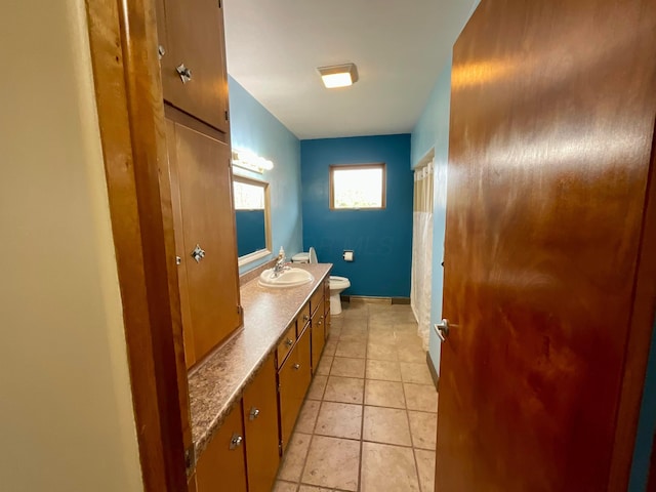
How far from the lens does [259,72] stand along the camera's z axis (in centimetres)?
206

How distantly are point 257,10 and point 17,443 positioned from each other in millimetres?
1840

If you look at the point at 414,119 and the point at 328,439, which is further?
the point at 414,119

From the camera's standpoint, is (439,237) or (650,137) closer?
(650,137)

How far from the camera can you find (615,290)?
409 mm

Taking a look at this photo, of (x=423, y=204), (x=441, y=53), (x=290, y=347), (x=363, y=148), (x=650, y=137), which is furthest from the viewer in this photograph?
(x=363, y=148)

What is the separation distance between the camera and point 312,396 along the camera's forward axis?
2129 mm

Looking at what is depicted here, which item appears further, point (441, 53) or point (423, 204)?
point (423, 204)

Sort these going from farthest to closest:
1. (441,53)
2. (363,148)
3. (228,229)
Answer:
(363,148) > (441,53) > (228,229)

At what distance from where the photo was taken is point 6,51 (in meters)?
0.36

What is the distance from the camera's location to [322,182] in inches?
159

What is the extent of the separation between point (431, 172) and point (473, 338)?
6.87ft

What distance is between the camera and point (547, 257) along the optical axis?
549mm

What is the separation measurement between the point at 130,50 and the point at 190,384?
97cm

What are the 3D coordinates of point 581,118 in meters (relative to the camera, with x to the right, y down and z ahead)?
(0.43, -0.22, 0.46)

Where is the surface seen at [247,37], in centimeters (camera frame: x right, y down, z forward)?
(-49, -127, 164)

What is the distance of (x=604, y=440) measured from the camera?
43cm

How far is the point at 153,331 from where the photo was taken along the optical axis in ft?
1.54

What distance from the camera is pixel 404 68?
6.68 ft

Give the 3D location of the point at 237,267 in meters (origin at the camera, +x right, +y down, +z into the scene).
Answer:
(-0.45, 0.10, 1.35)

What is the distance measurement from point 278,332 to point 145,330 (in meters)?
0.94

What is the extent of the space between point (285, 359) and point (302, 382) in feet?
1.76

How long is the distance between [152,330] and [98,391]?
130 mm
